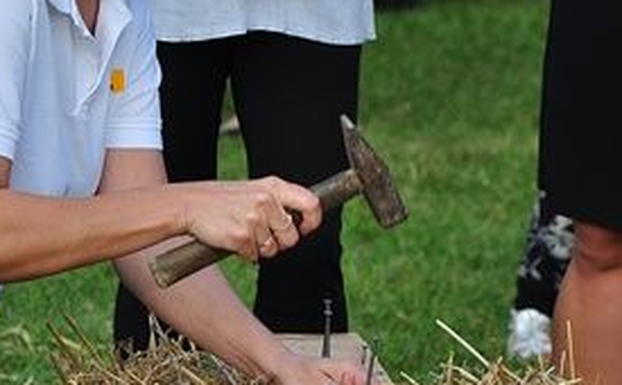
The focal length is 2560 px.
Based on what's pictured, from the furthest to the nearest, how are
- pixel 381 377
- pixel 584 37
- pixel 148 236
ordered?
1. pixel 584 37
2. pixel 381 377
3. pixel 148 236

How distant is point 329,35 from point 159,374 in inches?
45.2

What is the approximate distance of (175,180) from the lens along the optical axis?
4.39 metres

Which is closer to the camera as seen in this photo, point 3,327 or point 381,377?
point 381,377

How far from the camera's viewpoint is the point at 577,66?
417 cm

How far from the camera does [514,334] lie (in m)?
5.84

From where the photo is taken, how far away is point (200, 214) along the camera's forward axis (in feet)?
9.28

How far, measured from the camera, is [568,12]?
4.18 metres

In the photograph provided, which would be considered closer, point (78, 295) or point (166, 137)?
point (166, 137)

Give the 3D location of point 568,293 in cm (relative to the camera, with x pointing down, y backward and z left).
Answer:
(17, -428, -43)

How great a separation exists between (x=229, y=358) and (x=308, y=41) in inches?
45.1

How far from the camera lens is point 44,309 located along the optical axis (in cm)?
578

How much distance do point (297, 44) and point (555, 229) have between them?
62.7 inches

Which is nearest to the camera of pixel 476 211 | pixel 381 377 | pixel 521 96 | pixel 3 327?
pixel 381 377

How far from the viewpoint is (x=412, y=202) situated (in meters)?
7.08

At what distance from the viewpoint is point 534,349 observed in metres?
5.75

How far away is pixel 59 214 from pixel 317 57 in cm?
157

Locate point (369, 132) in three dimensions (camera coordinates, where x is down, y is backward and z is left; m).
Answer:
(-0.18, -7.87, -0.18)

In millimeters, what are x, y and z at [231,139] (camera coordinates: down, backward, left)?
(-158, -7625, 235)

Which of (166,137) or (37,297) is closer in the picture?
(166,137)

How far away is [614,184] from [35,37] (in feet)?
4.72

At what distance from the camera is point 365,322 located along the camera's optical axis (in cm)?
589

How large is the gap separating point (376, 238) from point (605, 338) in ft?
8.19
